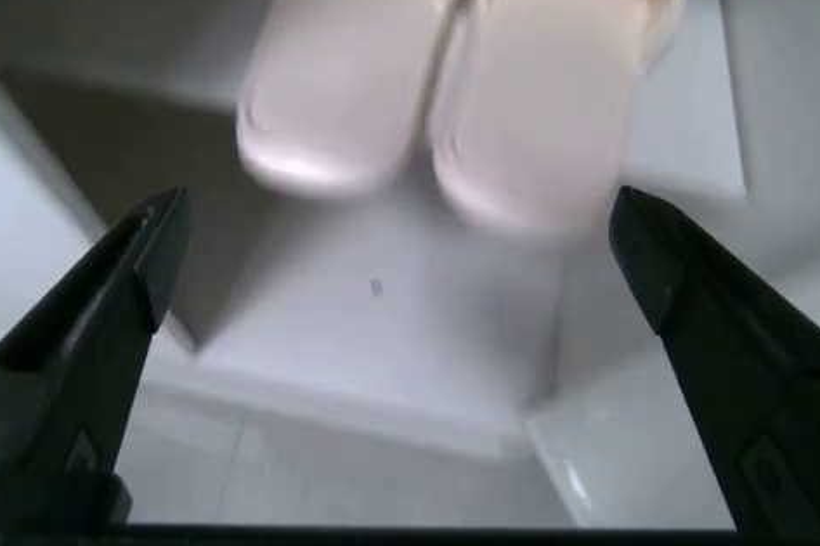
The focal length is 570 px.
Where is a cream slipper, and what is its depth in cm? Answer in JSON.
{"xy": [579, 7], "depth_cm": 26.0}
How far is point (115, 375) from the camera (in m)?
0.09
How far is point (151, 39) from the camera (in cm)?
26.2
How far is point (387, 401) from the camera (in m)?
0.42
